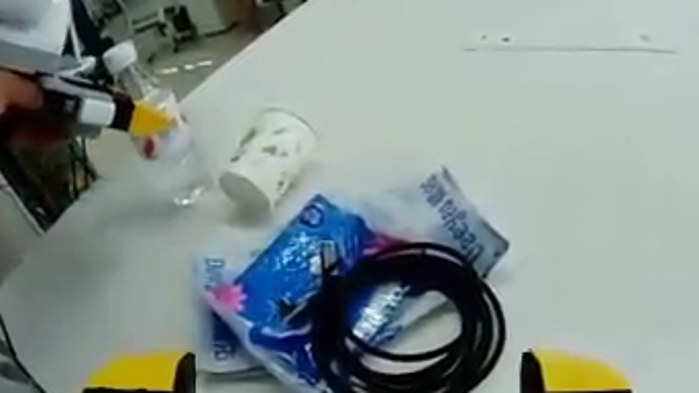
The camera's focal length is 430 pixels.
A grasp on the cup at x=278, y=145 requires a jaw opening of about 0.056 meters.
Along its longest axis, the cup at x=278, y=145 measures 0.099 meters.
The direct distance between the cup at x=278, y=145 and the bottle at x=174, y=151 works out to 0.106 meters.
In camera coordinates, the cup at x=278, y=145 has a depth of 0.375 meters.
